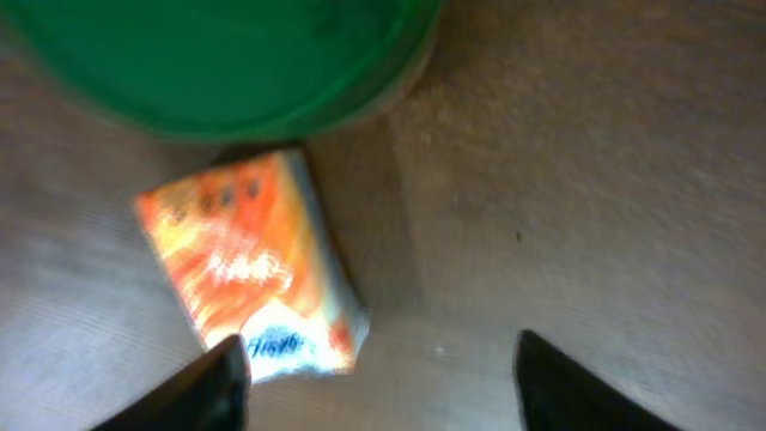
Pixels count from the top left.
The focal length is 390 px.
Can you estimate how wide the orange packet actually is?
5.3 centimetres
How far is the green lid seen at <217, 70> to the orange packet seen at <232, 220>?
5.4 centimetres
